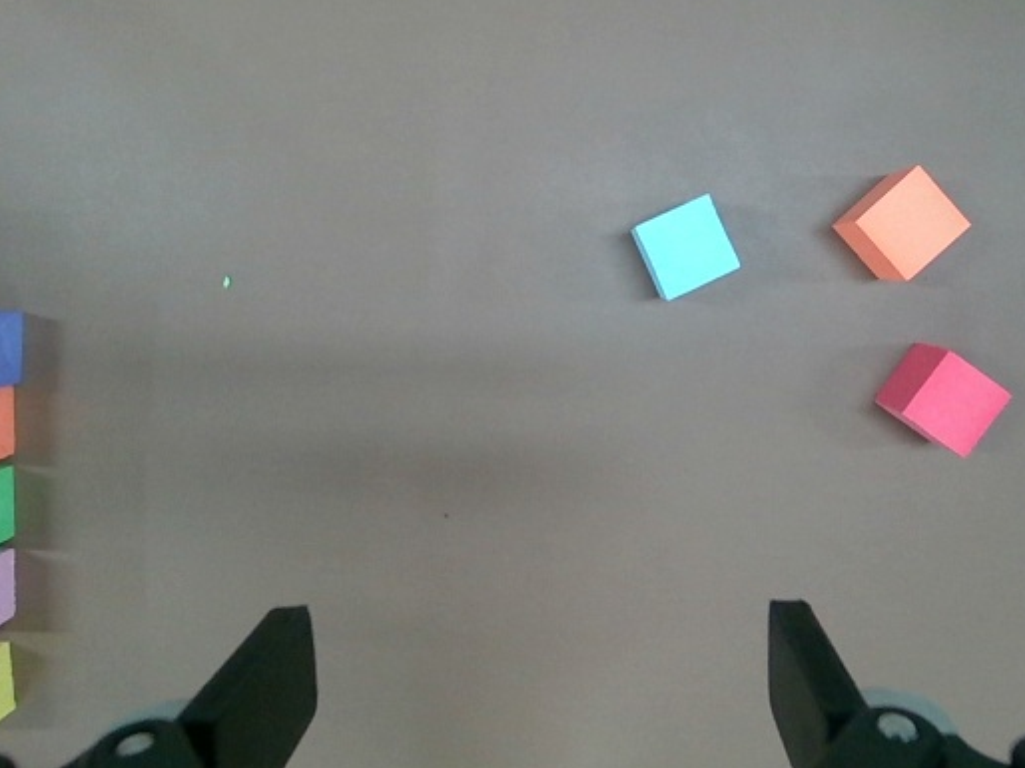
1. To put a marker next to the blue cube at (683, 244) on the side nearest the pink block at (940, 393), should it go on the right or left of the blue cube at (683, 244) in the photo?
Right
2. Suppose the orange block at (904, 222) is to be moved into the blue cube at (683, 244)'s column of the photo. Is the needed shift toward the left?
Yes
